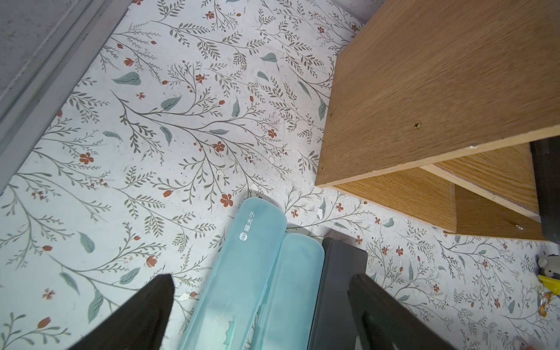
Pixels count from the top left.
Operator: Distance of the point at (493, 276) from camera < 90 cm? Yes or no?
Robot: yes
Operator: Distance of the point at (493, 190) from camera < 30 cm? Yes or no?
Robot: yes
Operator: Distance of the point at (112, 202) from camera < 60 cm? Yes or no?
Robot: yes
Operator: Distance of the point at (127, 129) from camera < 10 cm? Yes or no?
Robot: no
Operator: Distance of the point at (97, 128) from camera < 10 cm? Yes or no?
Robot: no
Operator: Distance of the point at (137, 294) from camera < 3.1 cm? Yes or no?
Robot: no
